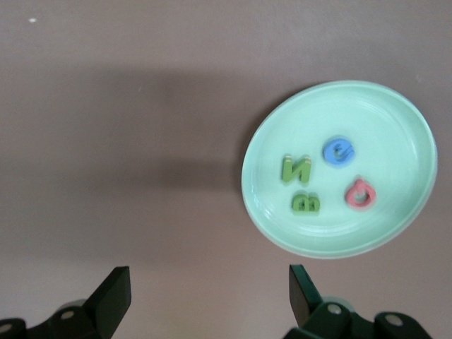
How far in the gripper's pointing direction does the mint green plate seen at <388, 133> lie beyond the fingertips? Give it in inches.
~5.3 in

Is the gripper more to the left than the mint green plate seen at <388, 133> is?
yes

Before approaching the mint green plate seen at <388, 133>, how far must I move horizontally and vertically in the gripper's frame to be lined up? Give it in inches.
7.2 in right, then 3.3 in up

